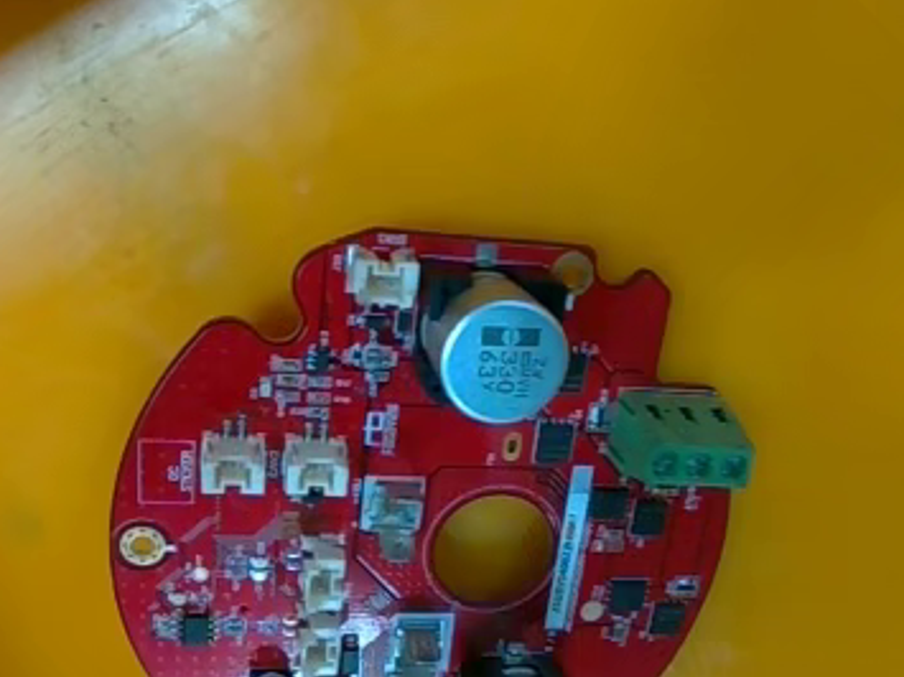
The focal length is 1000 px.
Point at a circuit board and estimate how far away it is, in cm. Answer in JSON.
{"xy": [283, 538], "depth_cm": 13.9}
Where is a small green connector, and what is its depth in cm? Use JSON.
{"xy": [648, 436], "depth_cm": 13.4}
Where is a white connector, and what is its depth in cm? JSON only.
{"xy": [301, 464], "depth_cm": 12.9}
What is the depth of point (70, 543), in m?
0.15
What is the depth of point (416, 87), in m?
0.13
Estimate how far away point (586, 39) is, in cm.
12.8
